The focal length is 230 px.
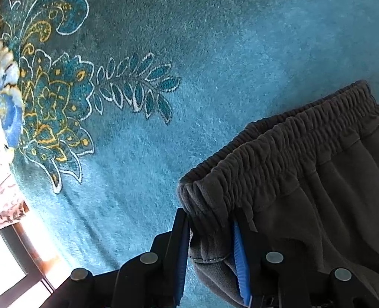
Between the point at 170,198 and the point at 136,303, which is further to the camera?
the point at 170,198

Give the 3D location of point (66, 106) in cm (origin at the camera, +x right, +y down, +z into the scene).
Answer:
(-14.3, -5.4, 23.2)

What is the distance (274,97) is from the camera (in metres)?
0.197

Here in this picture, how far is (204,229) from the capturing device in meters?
0.121

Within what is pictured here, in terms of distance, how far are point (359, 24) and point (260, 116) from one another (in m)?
0.165

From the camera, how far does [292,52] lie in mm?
189

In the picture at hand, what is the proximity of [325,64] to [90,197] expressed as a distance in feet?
0.936

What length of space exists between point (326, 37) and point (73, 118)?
0.284m

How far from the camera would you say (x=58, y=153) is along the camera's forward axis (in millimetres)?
241

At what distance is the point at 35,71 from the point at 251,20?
0.883ft

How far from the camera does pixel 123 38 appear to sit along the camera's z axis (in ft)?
0.696

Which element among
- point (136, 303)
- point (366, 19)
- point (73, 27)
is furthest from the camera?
point (73, 27)

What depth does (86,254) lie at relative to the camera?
250mm

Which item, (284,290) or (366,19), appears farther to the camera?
(366,19)

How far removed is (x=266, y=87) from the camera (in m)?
0.197

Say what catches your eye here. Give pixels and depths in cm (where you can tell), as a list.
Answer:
- teal blanket (171, 49): 20.7 cm
- grey trousers (338, 195)

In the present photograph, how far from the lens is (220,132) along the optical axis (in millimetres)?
208

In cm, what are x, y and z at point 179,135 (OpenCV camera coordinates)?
(-0.9, -1.7, 21.5)
